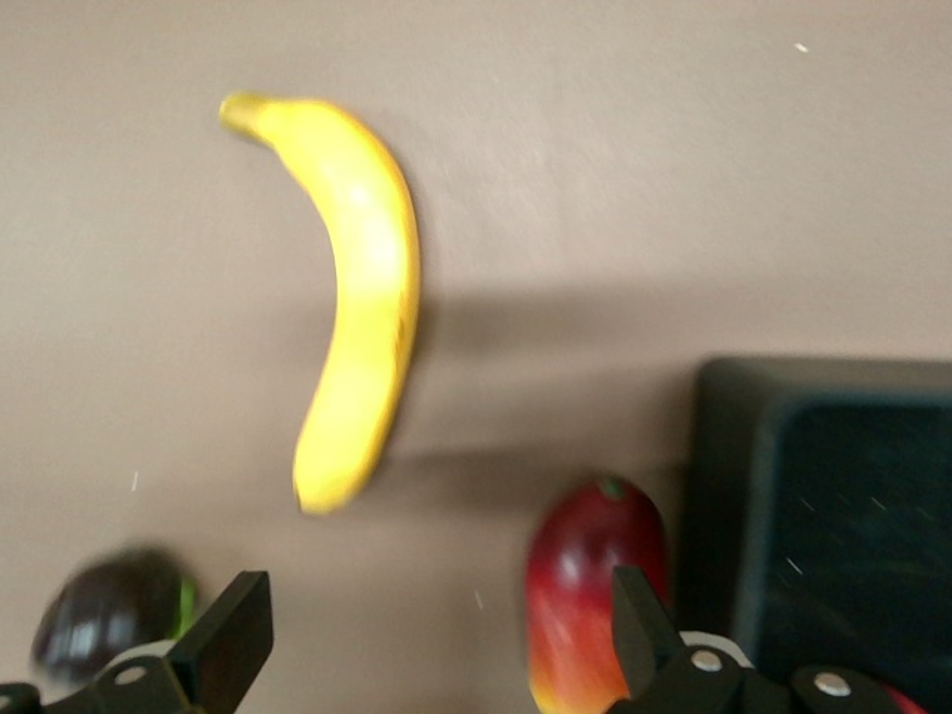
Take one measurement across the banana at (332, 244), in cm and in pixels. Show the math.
Physical size: about 16.0 cm
Endpoints: (303, 101), (377, 465)
Size in pixels = sqrt((377 - 303)^2 + (465 - 101)^2) = 371 px
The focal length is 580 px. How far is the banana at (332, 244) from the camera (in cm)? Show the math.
Distance from the camera = focal length * physical size / size in pixels = 580 * 16.0 / 371 = 25.0 cm
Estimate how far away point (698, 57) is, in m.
0.242
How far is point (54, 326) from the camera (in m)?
0.285
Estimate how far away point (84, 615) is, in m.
0.258
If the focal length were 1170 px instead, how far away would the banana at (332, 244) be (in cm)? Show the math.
Distance from the camera = focal length * physical size / size in pixels = 1170 * 16.0 / 371 = 50.5 cm
